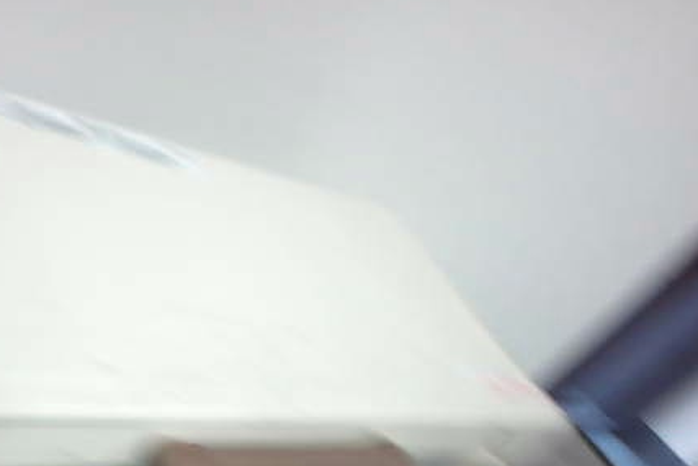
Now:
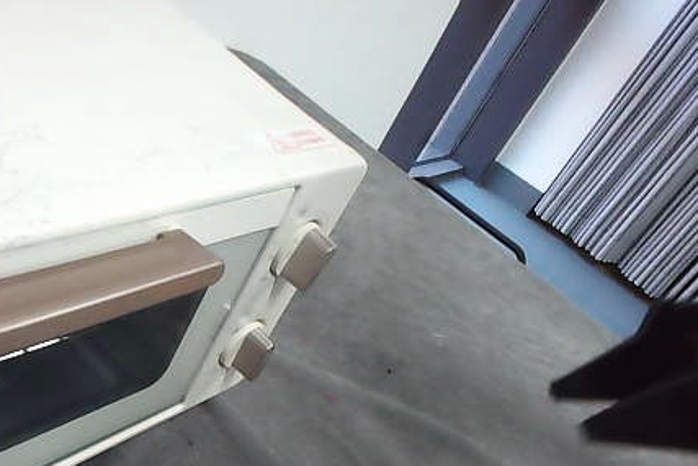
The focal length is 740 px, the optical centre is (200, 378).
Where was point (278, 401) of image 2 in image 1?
out of view
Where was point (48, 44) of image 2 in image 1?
[316, 251]
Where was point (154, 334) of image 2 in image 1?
out of view
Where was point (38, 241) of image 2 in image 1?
[290, 425]
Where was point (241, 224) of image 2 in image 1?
[442, 448]
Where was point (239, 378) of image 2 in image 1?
out of view
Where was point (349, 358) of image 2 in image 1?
out of view
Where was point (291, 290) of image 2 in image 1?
out of view
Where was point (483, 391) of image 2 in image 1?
out of view
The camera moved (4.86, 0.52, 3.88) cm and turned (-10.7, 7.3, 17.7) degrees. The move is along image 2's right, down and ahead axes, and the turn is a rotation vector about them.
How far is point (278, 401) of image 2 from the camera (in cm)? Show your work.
Match in image 1: out of view, so can't triangulate
Depth by eye: about 56.2 cm
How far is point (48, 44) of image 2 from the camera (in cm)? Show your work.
Match in image 1: (316, 251)
Lens distortion: small
Corrected for the turn = (316, 251) rotated by (10.7, -7.3, -17.7) degrees = (158, 89)
Shift in x = 158 - 48 = 110 px
Pixels from centre = 158 - 200 = -42 px
Depth = (focal length * move right - pixels from centre * move ahead) / shift = (740 * 4.86 - (-42) * 3.88) / 110 = (3596.4 - (-162.96)) / 110 = 3759.36 / 110 = 34.2 cm
